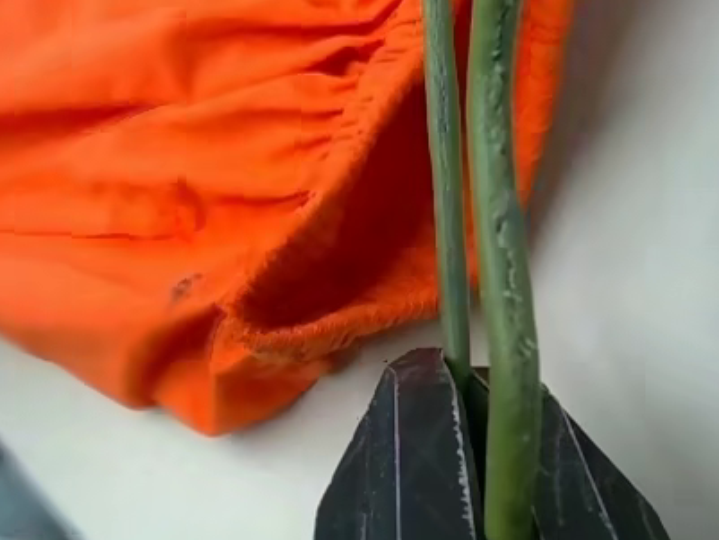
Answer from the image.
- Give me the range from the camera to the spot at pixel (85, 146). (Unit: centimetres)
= 21.1
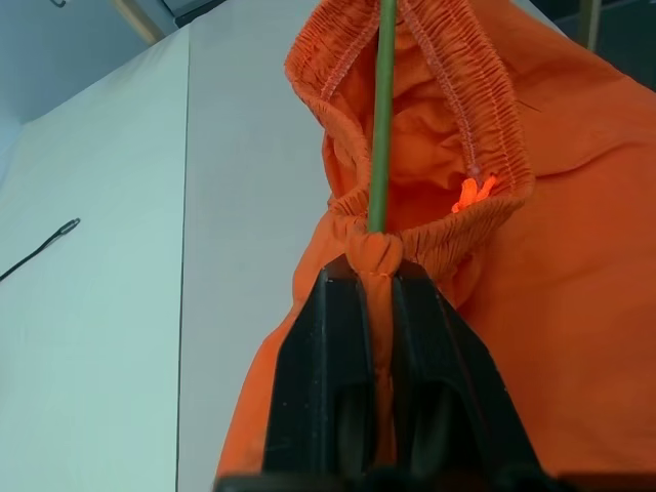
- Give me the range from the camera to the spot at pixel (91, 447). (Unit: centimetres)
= 30.4
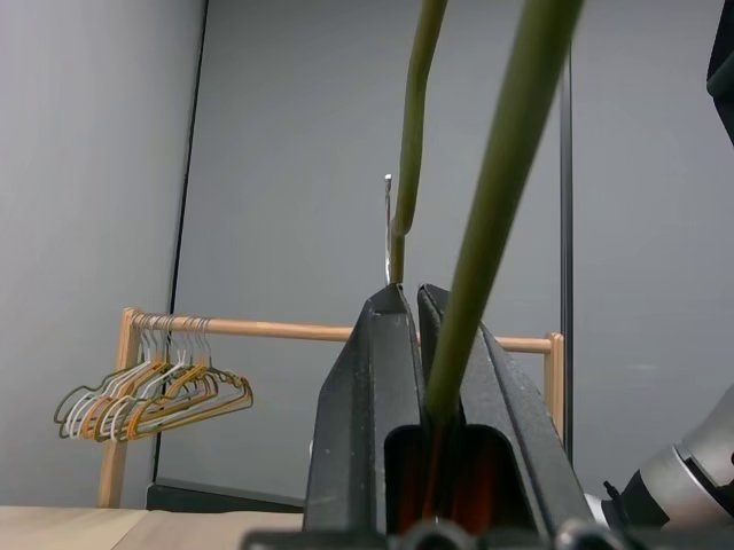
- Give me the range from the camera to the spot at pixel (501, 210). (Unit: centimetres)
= 5.8
